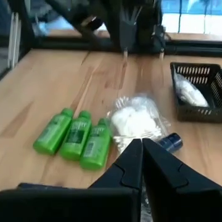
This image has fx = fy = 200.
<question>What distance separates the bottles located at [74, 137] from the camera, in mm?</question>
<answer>The depth is 343 millimeters.</answer>
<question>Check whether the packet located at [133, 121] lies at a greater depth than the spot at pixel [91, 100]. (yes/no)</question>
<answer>no</answer>
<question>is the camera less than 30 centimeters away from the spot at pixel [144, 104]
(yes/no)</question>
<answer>no</answer>
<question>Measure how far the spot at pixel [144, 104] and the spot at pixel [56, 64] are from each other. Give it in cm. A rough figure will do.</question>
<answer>Looks like 31 centimeters.</answer>
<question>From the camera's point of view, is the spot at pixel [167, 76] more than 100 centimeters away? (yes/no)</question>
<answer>no</answer>
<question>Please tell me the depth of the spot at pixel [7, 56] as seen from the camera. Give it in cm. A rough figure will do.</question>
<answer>Estimated at 63 centimeters.</answer>
